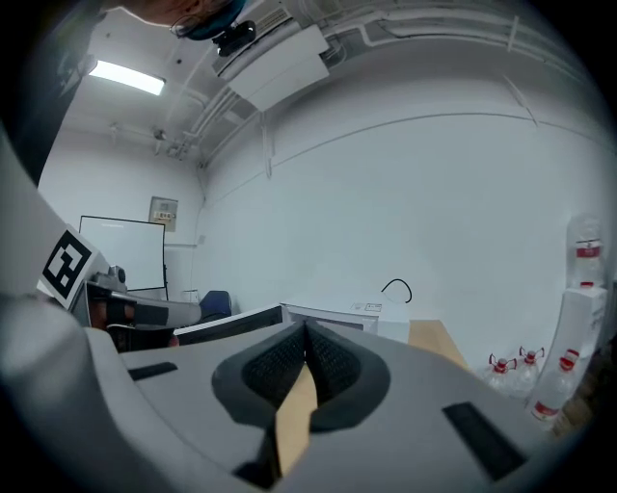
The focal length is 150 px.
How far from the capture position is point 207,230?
6.444ft

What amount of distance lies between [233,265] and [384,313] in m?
1.605

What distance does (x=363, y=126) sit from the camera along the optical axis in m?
0.879

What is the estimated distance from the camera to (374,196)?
849 millimetres

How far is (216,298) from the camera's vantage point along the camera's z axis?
1387 millimetres

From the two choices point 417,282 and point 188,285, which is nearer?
point 417,282

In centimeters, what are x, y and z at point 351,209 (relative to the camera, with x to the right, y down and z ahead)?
(28.1, -24.8, 92.4)

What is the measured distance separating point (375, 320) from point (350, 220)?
27.45 inches

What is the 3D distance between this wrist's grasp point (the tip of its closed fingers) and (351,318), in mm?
327

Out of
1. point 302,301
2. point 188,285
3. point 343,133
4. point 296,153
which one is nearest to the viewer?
point 302,301

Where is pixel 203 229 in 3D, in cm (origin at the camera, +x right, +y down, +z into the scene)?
(-168.9, -27.8, 204.0)

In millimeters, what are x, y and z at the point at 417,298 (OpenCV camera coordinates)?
(629, 296, 699)

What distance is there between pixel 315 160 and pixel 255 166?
0.775 metres

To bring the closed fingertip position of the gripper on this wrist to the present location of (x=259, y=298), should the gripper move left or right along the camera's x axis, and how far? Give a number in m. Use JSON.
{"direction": "left", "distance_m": 0.465}

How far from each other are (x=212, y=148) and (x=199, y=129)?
1.657ft

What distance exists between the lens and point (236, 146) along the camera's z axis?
1733mm

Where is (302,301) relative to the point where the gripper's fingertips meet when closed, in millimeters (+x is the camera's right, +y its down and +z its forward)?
(-17, 148, 404)

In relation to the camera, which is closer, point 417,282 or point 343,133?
point 417,282

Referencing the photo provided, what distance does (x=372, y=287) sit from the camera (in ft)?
2.747

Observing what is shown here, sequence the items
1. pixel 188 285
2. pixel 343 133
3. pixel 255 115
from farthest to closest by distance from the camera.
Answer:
pixel 188 285
pixel 255 115
pixel 343 133

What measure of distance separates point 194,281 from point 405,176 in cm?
293.7

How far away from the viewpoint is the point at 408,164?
0.738 metres

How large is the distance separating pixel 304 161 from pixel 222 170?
153.5cm

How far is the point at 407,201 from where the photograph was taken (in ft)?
2.458

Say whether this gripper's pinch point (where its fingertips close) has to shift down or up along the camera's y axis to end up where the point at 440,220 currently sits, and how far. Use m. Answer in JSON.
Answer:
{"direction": "up", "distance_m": 0.200}

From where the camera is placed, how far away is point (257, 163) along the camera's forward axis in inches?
56.73

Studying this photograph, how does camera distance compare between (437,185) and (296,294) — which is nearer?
(437,185)
